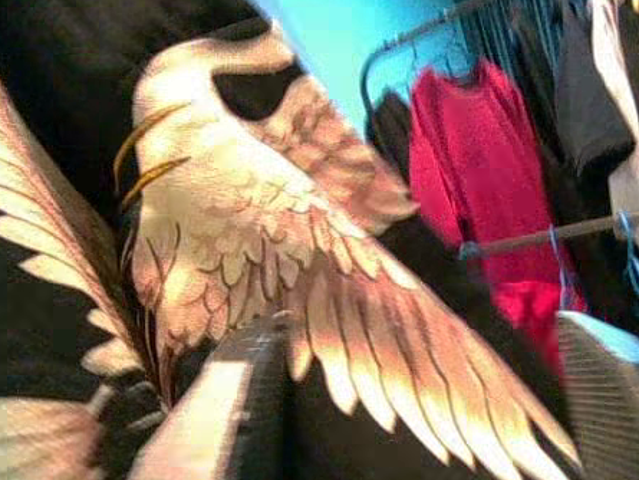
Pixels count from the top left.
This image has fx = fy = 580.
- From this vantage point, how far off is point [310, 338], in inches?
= 4.4
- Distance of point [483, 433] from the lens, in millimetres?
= 101
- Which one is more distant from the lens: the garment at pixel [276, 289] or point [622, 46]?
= point [622, 46]
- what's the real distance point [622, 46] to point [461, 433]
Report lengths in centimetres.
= 87.2
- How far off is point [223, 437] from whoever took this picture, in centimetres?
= 7.6
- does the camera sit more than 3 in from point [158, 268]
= Yes.
